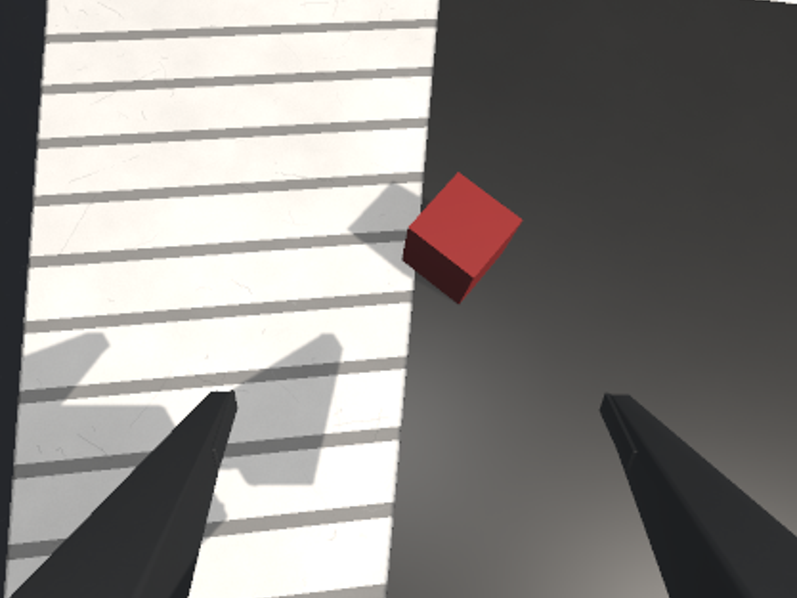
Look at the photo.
> Report fingertip-to-cube range. Use inches. Leave out the unit.
3.7
> Would a 8.5 inches advance of the TCP along its approach vector fall short of the spot at pixel [190, 308]?
no
> Where's the spot at pixel [268, 16] relative to the claw, left or right?
left
> Is it a move to the right to line the TCP up with the spot at pixel [190, 308]?
no
> How far away along the pointing direction is the spot at pixel [268, 16] from the gripper fingertips, in inches? Leave out the unit.
8.4
